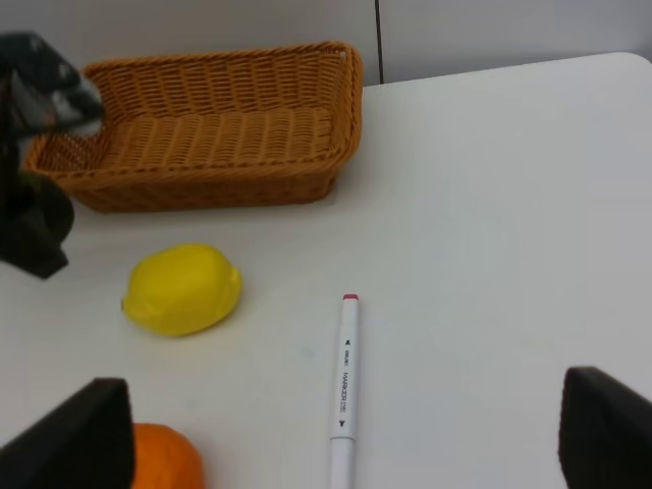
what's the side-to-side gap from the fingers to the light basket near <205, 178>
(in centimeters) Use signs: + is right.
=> -10.1
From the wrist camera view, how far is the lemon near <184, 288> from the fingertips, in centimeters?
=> 33.2
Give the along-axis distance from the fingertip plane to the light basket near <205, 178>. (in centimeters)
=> 39.1
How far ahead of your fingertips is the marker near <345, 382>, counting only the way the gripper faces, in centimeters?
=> 25.0
